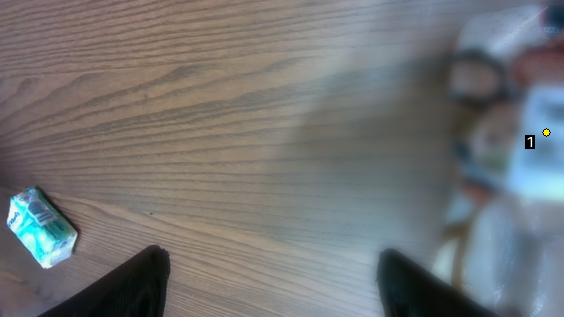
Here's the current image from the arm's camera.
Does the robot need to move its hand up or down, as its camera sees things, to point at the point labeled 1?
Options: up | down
up
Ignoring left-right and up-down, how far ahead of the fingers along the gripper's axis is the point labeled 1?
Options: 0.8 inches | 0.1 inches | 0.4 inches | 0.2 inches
0.8 inches
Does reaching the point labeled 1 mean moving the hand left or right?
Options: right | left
right
